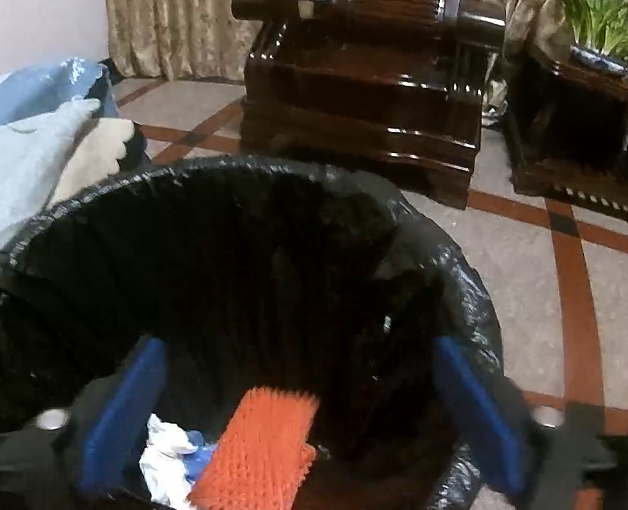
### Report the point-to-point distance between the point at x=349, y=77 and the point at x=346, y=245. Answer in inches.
37.1

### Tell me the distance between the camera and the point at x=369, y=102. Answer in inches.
43.6

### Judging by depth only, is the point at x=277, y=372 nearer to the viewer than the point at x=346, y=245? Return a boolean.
false

